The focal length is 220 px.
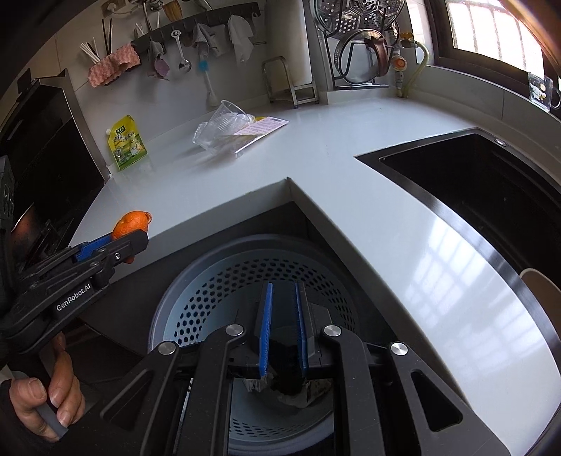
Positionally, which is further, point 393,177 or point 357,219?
point 393,177

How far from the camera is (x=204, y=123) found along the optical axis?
40.7 cm

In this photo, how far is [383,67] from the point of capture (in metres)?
0.364

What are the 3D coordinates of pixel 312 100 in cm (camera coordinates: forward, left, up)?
(52.5, -8.9, 39.8)

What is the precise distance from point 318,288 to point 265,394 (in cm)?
24.9

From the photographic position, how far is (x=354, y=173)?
234 millimetres

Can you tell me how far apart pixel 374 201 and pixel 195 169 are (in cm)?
30.2

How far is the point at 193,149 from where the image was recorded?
45.6 centimetres

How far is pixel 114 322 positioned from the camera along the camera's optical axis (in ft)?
0.934

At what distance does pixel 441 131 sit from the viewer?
0.299m

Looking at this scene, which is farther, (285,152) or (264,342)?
(285,152)

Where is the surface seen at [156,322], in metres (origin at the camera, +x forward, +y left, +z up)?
(0.226, 0.159, -0.106)

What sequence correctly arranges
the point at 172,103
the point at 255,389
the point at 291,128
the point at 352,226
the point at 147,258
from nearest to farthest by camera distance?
1. the point at 352,226
2. the point at 147,258
3. the point at 255,389
4. the point at 291,128
5. the point at 172,103

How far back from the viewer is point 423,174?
0.969ft

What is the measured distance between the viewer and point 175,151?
0.500 metres

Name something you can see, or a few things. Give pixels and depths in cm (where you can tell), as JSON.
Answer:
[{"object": "bin", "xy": [196, 301], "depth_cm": 29.8}, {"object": "peel", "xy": [131, 222], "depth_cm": 15.1}, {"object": "black sink", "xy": [473, 182]}]

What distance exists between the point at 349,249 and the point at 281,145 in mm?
240

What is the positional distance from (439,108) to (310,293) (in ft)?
2.139
